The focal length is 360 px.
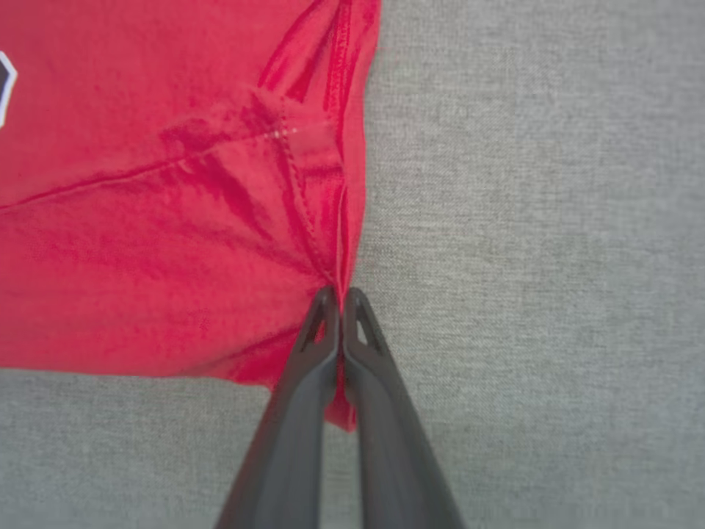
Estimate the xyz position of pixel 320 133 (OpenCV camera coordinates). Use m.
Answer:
(-0.011, -0.044, 0.120)

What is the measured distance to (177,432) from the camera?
5.11 inches

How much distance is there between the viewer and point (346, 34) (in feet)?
0.41

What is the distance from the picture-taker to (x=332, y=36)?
12.7 centimetres

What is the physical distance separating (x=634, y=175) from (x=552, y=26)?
0.06 metres

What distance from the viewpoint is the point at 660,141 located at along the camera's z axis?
13.4 centimetres

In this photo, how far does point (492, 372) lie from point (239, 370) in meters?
0.09

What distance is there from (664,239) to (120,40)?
21.1cm

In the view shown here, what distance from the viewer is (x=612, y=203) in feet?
0.43

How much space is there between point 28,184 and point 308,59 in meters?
0.11

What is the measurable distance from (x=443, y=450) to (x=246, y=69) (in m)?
0.15

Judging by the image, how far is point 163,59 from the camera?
0.13 meters

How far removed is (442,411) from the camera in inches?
5.11

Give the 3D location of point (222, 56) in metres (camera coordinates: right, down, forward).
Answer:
(-0.047, -0.075, 0.126)

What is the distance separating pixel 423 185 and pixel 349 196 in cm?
2.9

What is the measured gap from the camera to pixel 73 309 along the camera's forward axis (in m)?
0.12

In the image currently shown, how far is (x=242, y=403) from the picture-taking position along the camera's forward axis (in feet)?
0.42

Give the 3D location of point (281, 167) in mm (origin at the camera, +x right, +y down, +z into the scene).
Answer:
(-24, -33, 120)
